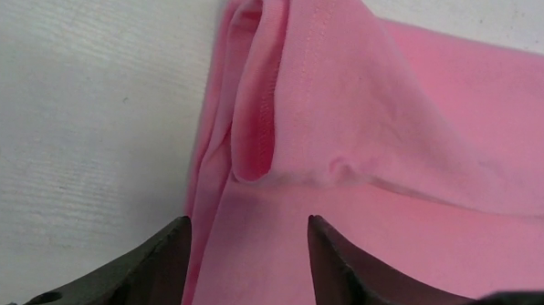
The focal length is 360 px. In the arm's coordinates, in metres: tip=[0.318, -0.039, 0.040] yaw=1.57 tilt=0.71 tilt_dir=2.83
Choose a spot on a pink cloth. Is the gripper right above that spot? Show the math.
Pink cloth: pixel (404, 133)
Spot straight below the gripper: (238, 204)
Error right in the image ≈ 0.077 m
Error up in the image ≈ 0.036 m
Image right, in the arm's axes = (cos(yaw), sin(yaw)) = (cos(1.57), sin(1.57)) = (0.001, 1.000)
Image up, in the arm's axes = (-sin(yaw), cos(yaw)) = (-1.000, 0.001)
Move = error right × image right + error up × image up = 0.077 × (0.001, 1.000) + 0.036 × (-1.000, 0.001) = (-0.036, 0.077) m
Goal = tip + move = (0.318, -0.039) + (-0.036, 0.077) = (0.282, 0.038) m
Length of the move = √((-0.036)² + 0.077²) = 0.085 m
Lined up (within 0.02 m)? 0.085 ≥ 0.02, so no
